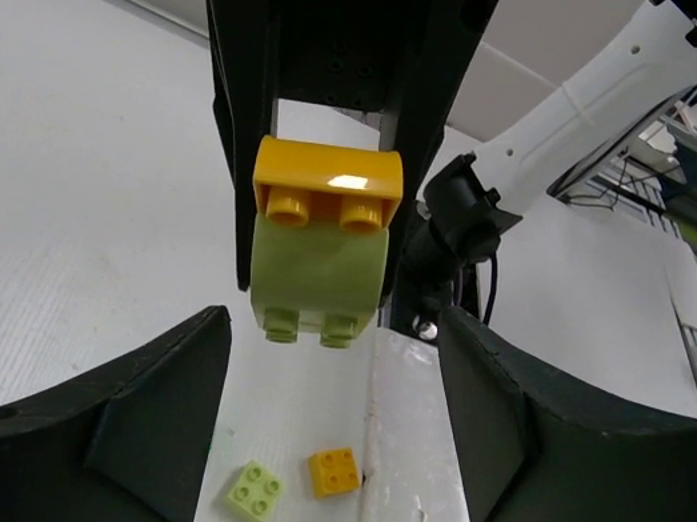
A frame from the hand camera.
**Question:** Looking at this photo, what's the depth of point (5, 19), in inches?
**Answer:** about 21.2 in

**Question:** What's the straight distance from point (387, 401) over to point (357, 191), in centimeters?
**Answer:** about 39.5 cm

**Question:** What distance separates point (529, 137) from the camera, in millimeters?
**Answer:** about 444 mm

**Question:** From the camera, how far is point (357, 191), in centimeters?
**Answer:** about 11.0 cm

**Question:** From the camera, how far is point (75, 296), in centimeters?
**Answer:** about 40.7 cm

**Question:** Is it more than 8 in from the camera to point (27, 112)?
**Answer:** yes

